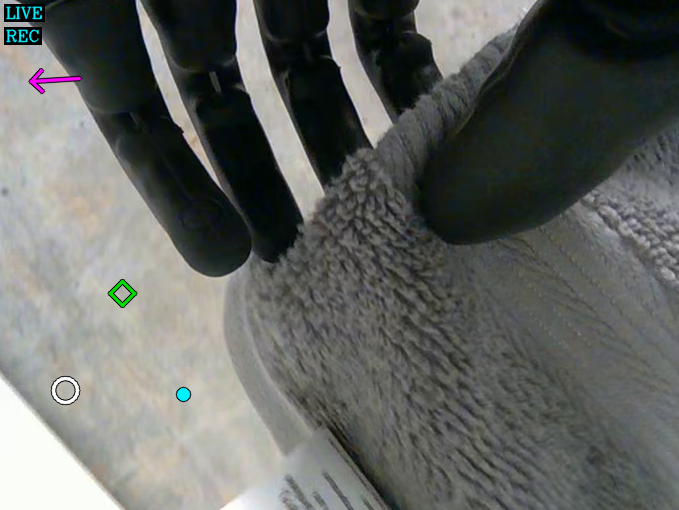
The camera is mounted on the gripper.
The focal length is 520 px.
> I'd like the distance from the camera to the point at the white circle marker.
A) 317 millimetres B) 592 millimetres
B) 592 millimetres
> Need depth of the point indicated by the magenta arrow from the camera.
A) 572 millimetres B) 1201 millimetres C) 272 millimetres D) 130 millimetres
A) 572 millimetres
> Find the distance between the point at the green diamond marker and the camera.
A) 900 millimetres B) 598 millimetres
B) 598 millimetres
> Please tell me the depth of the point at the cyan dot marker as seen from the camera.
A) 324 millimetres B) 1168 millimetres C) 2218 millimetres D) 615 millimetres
D) 615 millimetres
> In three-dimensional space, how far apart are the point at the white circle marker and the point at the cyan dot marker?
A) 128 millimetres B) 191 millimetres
A) 128 millimetres
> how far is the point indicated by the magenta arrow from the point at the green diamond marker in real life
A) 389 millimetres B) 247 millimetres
B) 247 millimetres
